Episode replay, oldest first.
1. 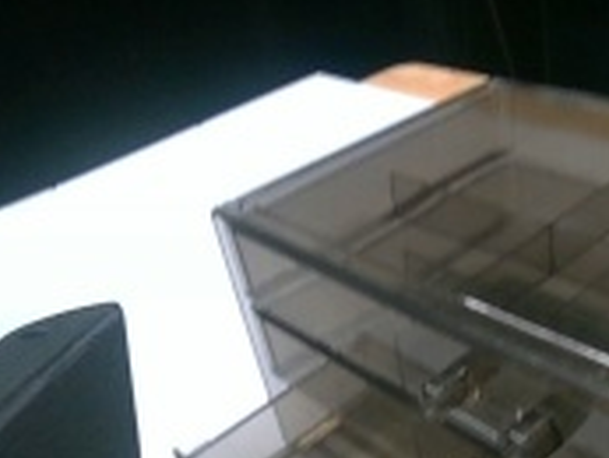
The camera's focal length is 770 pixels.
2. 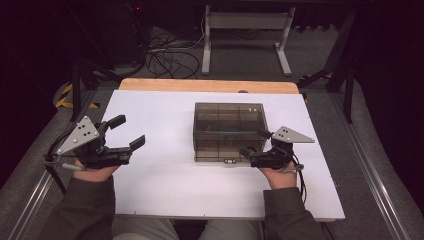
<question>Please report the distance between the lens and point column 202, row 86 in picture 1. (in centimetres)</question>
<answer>Approximately 143.5 cm.</answer>
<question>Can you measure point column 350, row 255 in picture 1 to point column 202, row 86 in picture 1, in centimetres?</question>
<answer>Approximately 127.1 cm.</answer>
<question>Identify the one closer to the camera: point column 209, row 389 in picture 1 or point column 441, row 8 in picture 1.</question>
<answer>Point column 209, row 389 in picture 1.</answer>
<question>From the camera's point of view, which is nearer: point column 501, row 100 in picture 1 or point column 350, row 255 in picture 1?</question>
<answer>Point column 350, row 255 in picture 1.</answer>
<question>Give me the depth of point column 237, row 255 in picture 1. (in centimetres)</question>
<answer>Approximately 24.8 cm.</answer>
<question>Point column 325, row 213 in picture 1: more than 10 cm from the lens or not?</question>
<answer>Yes.</answer>
